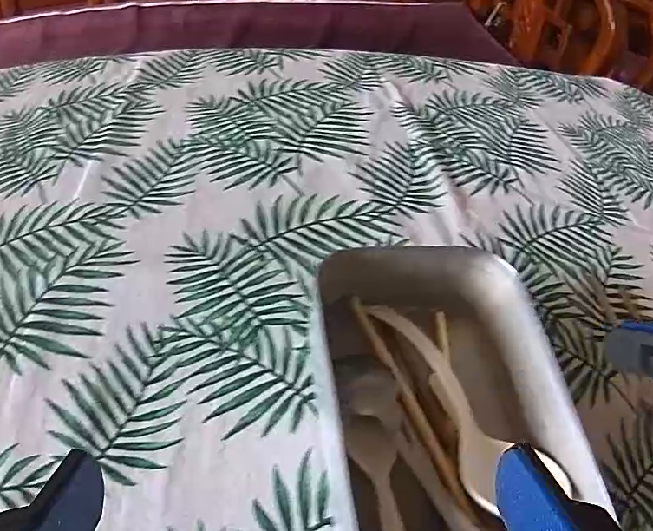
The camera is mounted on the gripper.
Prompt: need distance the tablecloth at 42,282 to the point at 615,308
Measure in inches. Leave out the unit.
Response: 16.4

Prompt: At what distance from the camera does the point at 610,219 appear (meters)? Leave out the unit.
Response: 0.455

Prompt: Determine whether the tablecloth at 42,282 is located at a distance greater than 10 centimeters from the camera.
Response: yep

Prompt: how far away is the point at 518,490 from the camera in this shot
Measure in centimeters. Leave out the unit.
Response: 10.7

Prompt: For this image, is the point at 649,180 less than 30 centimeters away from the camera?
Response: nope

